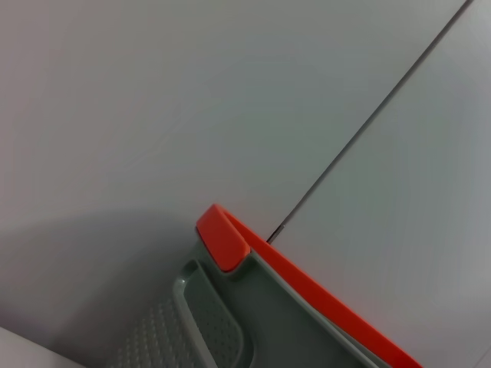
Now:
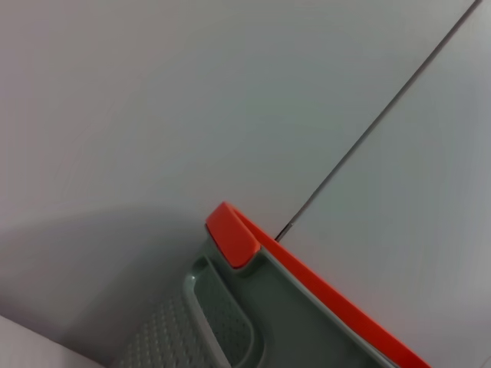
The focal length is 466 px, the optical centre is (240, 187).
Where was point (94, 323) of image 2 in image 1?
[84, 327]
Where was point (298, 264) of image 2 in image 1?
[290, 266]
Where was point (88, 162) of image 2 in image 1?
[77, 165]
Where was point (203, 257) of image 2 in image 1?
[193, 261]
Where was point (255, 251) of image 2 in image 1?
[244, 255]
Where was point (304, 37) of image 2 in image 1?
[295, 38]
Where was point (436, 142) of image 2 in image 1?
[428, 143]
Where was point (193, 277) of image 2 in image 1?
[183, 281]
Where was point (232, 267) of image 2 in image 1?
[222, 271]
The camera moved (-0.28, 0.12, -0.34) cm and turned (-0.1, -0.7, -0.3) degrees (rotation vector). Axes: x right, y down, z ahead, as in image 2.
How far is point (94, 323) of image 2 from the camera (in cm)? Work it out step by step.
In image 1: (84, 327)
Lens distortion: small
Corrected for the turn = (84, 327) rotated by (0.1, 0.7, 0.3) degrees = (90, 325)
Parallax in x = 90 − 94 = -4 px, too small to triangulate
Depth ≈ 44.2 cm
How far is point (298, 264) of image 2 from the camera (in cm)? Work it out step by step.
In image 1: (290, 266)
Lens distortion: small
Corrected for the turn = (290, 266) rotated by (0.1, 0.7, 0.3) degrees = (295, 266)
Parallax in x = 295 − 298 = -3 px, too small to triangulate
Depth ≈ 47.4 cm
